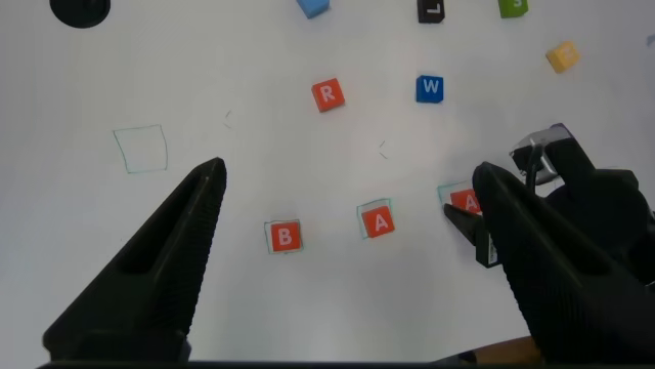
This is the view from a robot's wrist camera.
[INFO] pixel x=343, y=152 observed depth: 40cm
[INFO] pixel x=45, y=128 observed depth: 34cm
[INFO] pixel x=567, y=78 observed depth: 46cm
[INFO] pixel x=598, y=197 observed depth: 24cm
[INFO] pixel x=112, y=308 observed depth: 7cm
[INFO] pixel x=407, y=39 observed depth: 42cm
